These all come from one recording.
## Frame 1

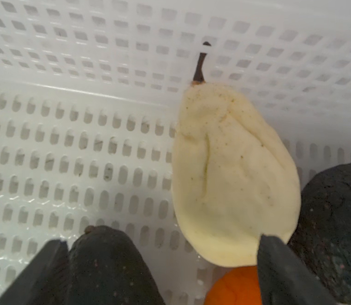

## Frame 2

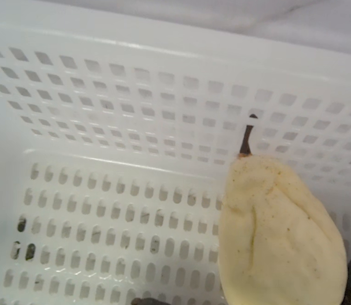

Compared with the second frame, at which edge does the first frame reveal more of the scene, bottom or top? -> Bottom.
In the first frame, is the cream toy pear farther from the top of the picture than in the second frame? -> No.
